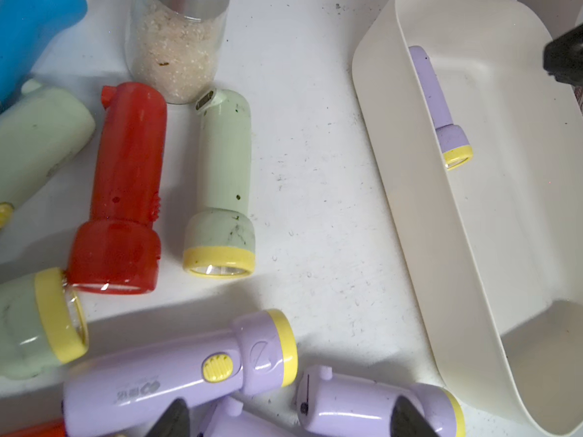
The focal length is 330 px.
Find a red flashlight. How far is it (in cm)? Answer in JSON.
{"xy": [114, 254], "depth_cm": 17.2}
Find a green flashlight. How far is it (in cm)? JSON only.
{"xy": [219, 232], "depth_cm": 19.7}
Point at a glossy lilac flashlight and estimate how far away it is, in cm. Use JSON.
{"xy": [345, 406], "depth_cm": 21.6}
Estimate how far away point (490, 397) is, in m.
0.250
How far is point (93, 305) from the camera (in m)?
0.199
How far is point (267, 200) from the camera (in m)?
0.265
